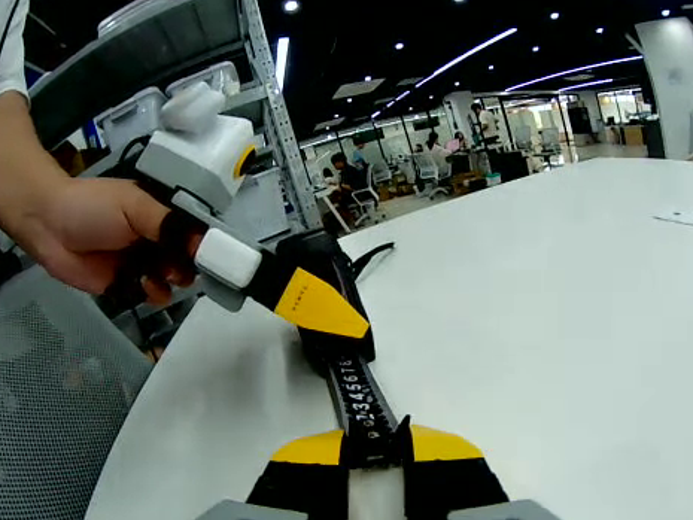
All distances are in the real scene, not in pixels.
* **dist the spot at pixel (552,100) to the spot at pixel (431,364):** 642.4 cm
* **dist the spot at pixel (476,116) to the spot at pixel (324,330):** 558.0 cm
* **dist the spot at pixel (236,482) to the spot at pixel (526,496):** 13.1 cm
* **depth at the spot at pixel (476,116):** 466.5 cm
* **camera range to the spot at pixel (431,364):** 16.8 cm
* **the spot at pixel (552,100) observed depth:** 441.3 cm
